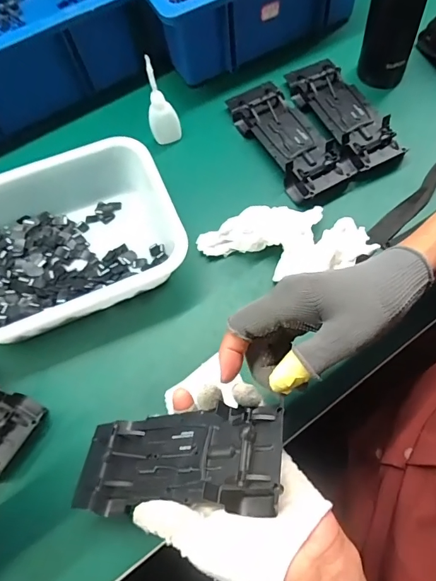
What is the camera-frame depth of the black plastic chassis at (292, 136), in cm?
52.1
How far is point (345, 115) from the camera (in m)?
0.523
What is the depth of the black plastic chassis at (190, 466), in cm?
31.7
